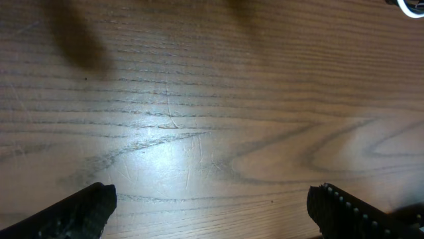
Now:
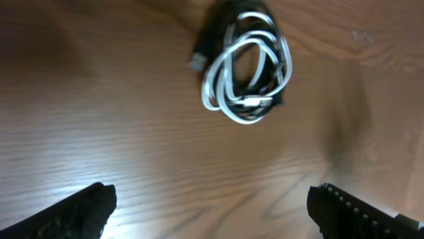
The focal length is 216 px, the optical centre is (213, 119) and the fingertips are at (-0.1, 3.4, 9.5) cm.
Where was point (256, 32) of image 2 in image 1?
out of view
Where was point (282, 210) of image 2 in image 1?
[388, 150]
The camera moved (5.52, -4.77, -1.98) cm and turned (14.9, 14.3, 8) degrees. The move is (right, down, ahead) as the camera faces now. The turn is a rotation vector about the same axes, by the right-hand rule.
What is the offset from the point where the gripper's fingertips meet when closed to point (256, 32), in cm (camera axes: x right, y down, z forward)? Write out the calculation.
Same point in image 1: out of view, so can't triangulate
Depth by eye ≈ 19.6 cm
Right of the camera = (x - centre x) * depth / focal length = (256 - 213) * 19.6 / 216 = 3.9 cm
Down from the camera = (y - centre y) * depth / focal length = (32 - 119) * 19.6 / 216 = -7.9 cm
Offset = (right, down, depth) - fingertips = (3.9, -7.9, 19.6) - (-0.1, 3.4, 9.5) = (4.0, -11.3, 10.1) cm
Between the fingers? no
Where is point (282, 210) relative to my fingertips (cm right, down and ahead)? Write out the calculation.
Same point in image 1: (388, 150)
Lens distortion: small
With the camera's turn undone = (388, 150) rotated by (-14.9, -14.3, -8) degrees = (325, 182)
Disparity in x = 325 - 282 = 43 px
Pixels from centre = 325 - 213 = 112 px
Depth = (focal length * move right - pixels from centre * move ahead) / disparity = (216 * 5.52 - 112 * (-1.98)) / 43 = (1192.32 - (-221.76)) / 43 = 1414.08 / 43 = 32.9 cm
Right of the camera = (x - centre x) * depth / focal length = (282 - 213) * 32.9 / 216 = 10.5 cm
Down from the camera = (y - centre y) * depth / focal length = (210 - 119) * 32.9 / 216 = 13.9 cm
Offset = (right, down, depth) - fingertips = (10.5, 13.9, 32.9) - (-0.1, 3.4, 9.5) = (10.6, 10.5, 23.4) cm
Between the fingers? no
